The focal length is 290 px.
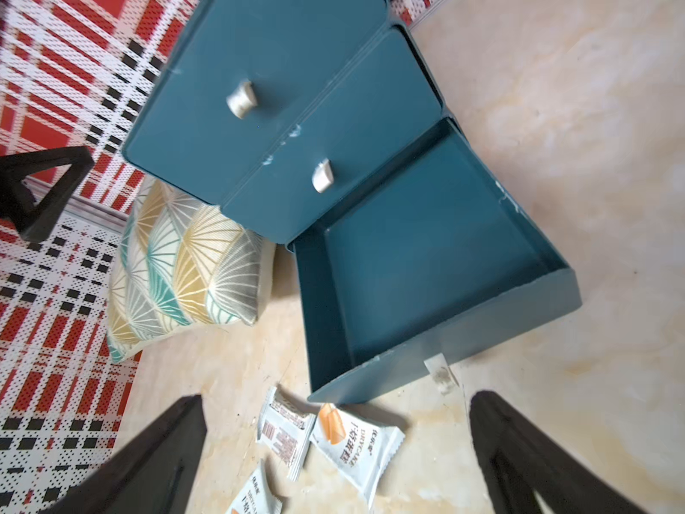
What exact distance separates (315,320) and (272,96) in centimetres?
17.7

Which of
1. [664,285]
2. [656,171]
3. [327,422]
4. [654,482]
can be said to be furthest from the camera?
[327,422]

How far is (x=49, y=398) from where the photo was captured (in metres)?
0.591

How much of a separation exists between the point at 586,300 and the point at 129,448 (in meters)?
0.239

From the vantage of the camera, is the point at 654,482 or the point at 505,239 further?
the point at 505,239

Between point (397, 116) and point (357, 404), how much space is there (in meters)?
0.228

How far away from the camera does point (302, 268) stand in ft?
0.984

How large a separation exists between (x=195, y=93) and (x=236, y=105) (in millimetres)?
33

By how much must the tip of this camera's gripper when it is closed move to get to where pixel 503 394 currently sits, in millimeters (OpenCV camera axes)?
(110, 36, 101)

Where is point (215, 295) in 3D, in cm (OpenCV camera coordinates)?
(-13.5, 3.8, 30.1)

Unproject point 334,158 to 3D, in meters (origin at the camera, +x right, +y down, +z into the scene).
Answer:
(-0.007, -0.074, 0.230)

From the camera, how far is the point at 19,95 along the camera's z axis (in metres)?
0.516

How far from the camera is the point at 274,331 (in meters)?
0.382

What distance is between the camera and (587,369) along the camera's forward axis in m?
0.175

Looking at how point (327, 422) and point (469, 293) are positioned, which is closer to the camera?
point (469, 293)

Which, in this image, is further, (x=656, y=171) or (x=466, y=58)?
(x=466, y=58)

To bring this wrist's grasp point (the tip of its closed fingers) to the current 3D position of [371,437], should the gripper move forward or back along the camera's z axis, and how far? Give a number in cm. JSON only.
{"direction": "forward", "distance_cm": 13.2}

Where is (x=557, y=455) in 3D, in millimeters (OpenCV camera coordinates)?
(50, 43, 69)

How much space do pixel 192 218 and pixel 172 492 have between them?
317 mm

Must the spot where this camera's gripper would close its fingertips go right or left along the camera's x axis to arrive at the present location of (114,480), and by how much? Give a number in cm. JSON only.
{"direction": "left", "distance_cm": 4.6}

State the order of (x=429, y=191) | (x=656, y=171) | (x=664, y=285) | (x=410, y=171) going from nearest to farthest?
(x=664, y=285) < (x=656, y=171) < (x=429, y=191) < (x=410, y=171)

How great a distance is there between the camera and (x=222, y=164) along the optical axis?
21.6 centimetres

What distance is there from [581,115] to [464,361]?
0.201m

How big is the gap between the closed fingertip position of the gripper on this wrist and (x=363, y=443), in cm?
16.3

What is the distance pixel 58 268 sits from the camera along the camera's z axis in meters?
0.675

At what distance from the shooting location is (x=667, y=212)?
178 millimetres

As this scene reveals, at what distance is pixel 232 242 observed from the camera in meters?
0.319
